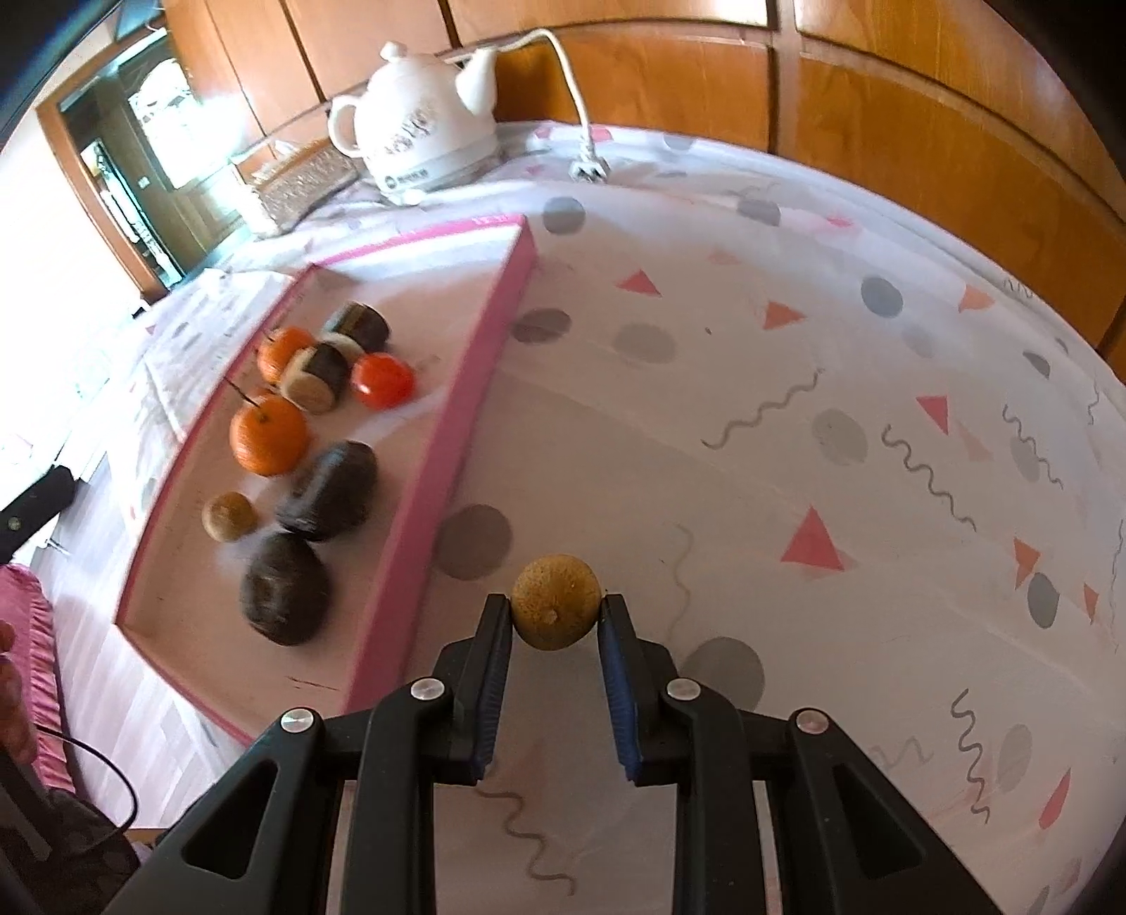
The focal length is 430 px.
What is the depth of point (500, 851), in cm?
10.6
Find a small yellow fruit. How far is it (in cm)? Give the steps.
Location: (557, 592)
Opposite edges: (550, 555), (563, 648)
Apparent size = √((563 − 550)² + (648 − 555)²) = 94 px
True size ≈ 2.6 cm
Depth = focal length × true size ÷ apparent size = 430 × 2.6 ÷ 94 = 11.9 cm
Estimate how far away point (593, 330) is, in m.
0.21
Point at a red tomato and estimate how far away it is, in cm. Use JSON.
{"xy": [381, 379], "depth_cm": 18.3}
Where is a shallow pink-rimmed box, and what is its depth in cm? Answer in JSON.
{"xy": [447, 287], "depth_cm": 24.8}
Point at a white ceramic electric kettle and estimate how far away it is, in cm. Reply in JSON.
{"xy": [424, 144], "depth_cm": 31.3}
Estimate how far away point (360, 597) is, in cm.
15.5
